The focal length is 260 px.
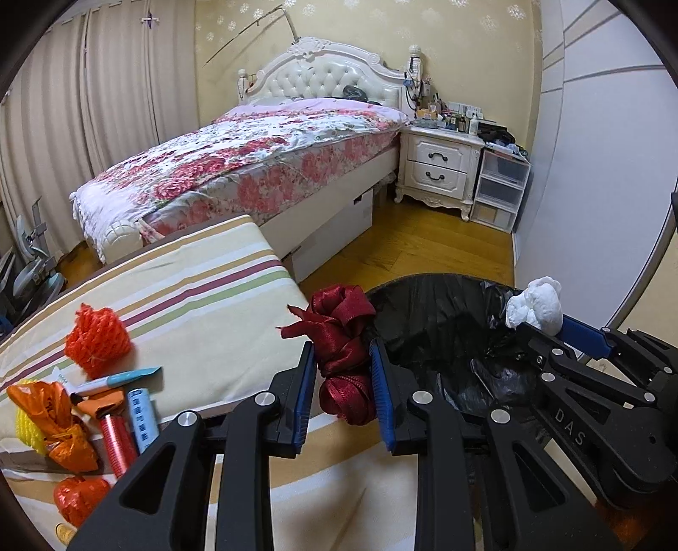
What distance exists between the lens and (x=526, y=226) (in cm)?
115.9

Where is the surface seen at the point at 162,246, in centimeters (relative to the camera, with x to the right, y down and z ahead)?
(-24.1, -5.1, 28.6)

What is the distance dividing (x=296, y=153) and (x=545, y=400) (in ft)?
2.866

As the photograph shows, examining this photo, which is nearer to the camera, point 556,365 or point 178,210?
point 556,365

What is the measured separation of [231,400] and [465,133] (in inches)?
72.91

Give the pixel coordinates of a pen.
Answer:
(121, 377)

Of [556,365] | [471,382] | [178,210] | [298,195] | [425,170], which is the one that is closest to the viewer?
[556,365]

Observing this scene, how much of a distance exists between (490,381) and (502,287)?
0.430 ft

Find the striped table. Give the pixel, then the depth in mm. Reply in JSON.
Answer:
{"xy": [204, 297], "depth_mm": 212}

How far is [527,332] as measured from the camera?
0.131 meters

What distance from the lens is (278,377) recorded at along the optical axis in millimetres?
94

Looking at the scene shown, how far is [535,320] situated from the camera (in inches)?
5.26

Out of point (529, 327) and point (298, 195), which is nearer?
point (529, 327)

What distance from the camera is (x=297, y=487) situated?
106 millimetres

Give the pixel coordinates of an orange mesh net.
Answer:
(96, 339)

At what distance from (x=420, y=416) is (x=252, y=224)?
298 mm

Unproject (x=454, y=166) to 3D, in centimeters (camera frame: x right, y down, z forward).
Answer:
(70.0, -74.1, 140.2)

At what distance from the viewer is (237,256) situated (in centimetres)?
25.6

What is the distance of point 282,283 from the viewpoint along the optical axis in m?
0.223

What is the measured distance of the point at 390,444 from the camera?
0.215 ft
